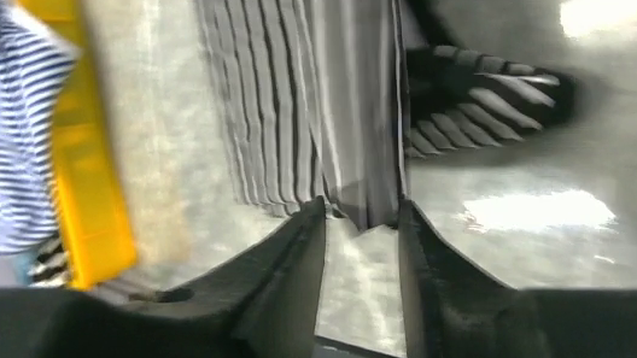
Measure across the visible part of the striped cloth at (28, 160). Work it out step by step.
True size ≈ 26.9 cm
Opposite edges: (28, 16), (28, 248)
Size in the image = 248 - 16 = 232 px
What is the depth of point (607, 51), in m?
0.146
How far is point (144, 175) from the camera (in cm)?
45.6
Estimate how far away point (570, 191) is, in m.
0.161
